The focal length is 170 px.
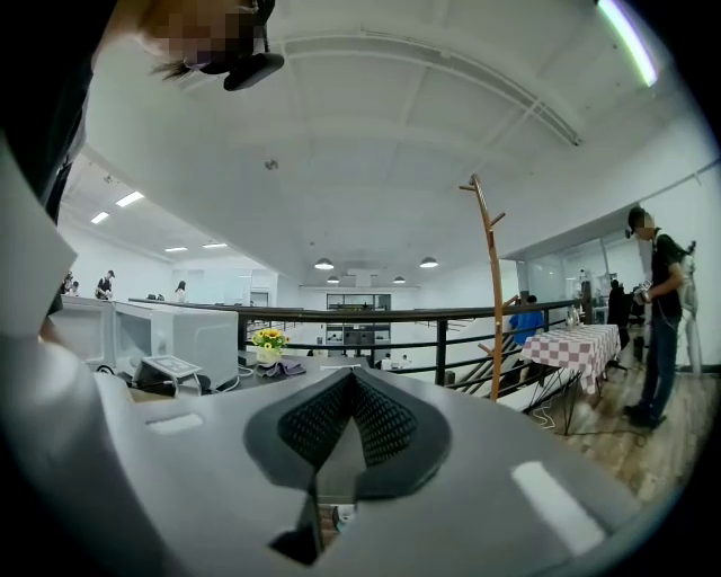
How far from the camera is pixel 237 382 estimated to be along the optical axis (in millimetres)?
481

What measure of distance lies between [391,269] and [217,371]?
22.663 ft

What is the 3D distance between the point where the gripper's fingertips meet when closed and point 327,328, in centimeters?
792.2

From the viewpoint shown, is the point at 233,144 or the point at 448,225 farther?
the point at 448,225

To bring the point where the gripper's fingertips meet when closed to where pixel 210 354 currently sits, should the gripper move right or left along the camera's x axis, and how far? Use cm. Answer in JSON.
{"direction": "left", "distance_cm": 42.3}

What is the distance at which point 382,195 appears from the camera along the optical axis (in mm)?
3446

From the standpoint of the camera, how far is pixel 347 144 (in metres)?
2.304

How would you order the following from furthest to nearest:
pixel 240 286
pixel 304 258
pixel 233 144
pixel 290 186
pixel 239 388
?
pixel 304 258 → pixel 240 286 → pixel 290 186 → pixel 233 144 → pixel 239 388

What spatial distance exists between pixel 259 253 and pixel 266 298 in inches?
73.13

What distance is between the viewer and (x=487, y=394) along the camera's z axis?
228.8 cm

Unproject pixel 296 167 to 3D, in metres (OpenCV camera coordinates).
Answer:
(-1.066, -2.110, 2.639)

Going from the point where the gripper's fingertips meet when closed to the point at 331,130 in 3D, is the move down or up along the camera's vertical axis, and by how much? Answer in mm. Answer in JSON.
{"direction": "up", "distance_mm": 2370}

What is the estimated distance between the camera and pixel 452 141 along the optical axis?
80.44 inches

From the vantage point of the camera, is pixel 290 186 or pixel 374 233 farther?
pixel 374 233

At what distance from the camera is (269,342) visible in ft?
2.424

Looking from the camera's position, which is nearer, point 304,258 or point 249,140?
point 249,140

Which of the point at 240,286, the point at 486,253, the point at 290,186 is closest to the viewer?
the point at 290,186

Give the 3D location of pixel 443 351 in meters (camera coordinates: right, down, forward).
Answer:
(0.611, 0.470, 1.068)

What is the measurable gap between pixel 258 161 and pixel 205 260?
4.273 meters

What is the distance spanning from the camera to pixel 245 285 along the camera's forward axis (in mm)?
4660

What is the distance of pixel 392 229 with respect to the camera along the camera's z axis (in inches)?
180.19

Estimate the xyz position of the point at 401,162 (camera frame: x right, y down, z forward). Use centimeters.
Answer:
(82.1, -217.2, 262.3)

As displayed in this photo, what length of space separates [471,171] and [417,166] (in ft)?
3.602

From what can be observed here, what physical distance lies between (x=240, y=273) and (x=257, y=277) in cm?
54.8

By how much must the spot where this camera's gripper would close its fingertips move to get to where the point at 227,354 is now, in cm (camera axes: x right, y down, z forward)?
(-43.2, 18.8, 36.8)

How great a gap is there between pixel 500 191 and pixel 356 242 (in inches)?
160.85

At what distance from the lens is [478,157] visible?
2197 mm
